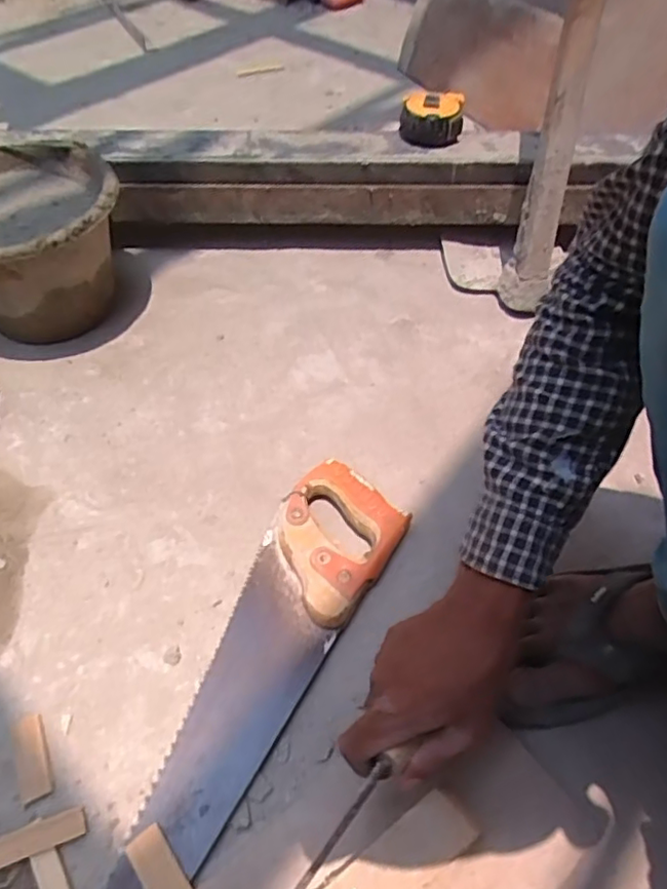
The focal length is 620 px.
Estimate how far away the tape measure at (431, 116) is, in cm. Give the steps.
Opposite edges: (399, 119), (462, 119)
Actual span ≈ 8.4 cm
Apparent span = 462 − 399 = 63 px
Distance = focal length × actual span ÷ apparent span = 620 × 8.4 ÷ 63 = 82.7 cm
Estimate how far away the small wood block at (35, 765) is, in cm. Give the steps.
Opposite edges: (26, 715), (38, 800)
Actual span ≈ 6.7 cm
Apparent span = √((38 − 26)² + (800 − 715)²) = 86 px
Distance = focal length × actual span ÷ apparent span = 620 × 6.7 ÷ 86 = 48.3 cm
